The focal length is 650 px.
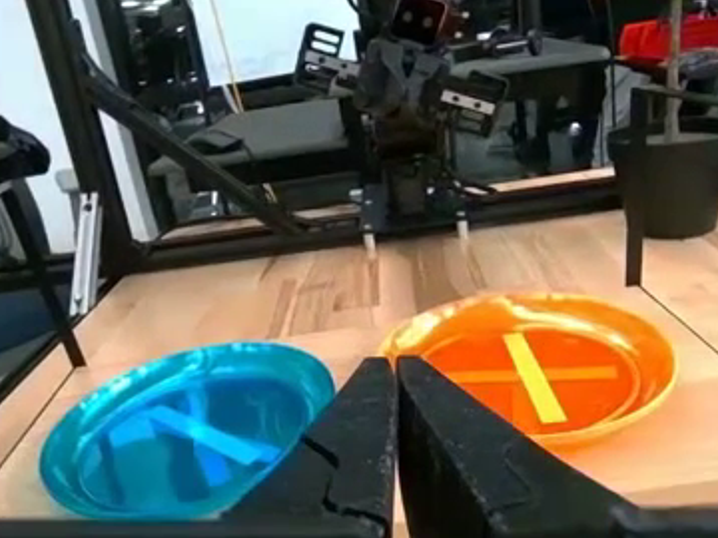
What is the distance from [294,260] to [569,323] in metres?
0.416

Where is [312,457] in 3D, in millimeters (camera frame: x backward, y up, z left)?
(-69, -20, 5)

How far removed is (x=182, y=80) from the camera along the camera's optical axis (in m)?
3.554

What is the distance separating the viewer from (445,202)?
77.3cm

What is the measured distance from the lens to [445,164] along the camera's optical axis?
76.5 centimetres

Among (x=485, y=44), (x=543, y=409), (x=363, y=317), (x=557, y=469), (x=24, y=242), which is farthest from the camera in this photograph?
(x=485, y=44)

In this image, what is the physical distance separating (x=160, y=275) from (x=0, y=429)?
1.056ft

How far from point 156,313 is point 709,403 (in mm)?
511

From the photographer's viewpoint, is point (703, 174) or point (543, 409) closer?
point (543, 409)

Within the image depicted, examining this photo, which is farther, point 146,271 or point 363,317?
point 146,271

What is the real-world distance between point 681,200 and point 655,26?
7.138 ft

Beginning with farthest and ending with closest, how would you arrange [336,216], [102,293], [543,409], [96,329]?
1. [336,216]
2. [102,293]
3. [96,329]
4. [543,409]

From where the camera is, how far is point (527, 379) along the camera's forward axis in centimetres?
35.4

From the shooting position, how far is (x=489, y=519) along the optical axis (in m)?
0.059

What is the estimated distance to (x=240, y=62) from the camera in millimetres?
3477

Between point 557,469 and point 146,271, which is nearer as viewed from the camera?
point 557,469

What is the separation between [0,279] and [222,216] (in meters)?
0.310

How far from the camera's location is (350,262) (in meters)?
0.726

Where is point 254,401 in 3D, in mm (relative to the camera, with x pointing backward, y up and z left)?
(-377, -78, 62)

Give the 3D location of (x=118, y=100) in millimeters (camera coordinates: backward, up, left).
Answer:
(-727, 193, 275)

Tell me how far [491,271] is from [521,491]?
0.584 meters

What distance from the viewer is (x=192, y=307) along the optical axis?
66.3 cm

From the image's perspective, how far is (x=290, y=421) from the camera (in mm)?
354
